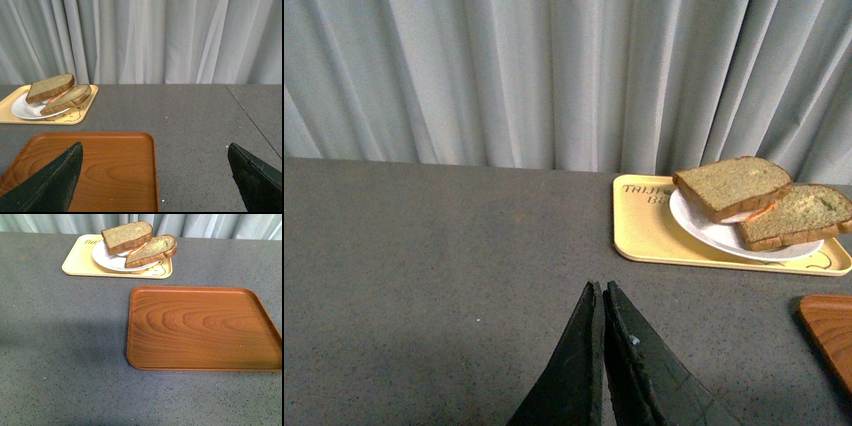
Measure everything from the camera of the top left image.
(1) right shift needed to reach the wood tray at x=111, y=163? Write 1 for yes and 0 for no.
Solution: 0
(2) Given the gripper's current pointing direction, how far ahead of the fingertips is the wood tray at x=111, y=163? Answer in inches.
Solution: Around 7.4in forward.
